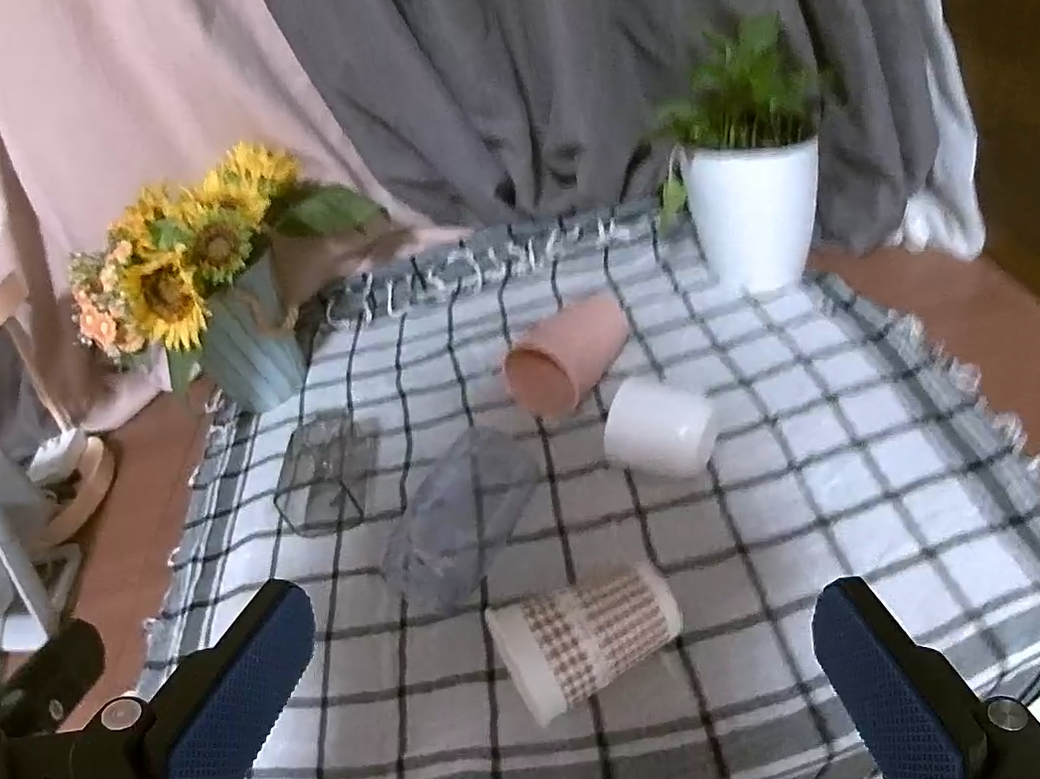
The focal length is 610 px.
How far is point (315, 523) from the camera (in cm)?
47.7
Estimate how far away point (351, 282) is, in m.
0.714
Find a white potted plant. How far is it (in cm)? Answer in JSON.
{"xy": [743, 131], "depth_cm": 51.5}
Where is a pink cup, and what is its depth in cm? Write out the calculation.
Location: (555, 364)
Edges: (520, 406), (611, 295)
Size in the image = √((611 − 520)² + (406 − 295)²) = 144 px
Real size ≈ 12.8 cm
Depth = focal length × real size / size in the image = 610 × 12.8 / 144 = 54.2 cm
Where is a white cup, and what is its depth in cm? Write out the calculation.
Location: (661, 431)
Edges: (650, 473), (672, 387)
Size in the image = √((672 − 650)² + (473 − 387)²) = 89 px
Real size ≈ 6.1 cm
Depth = focal length × real size / size in the image = 610 × 6.1 / 89 = 41.8 cm
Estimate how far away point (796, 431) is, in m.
0.441
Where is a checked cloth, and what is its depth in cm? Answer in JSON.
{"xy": [406, 767], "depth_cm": 30.9}
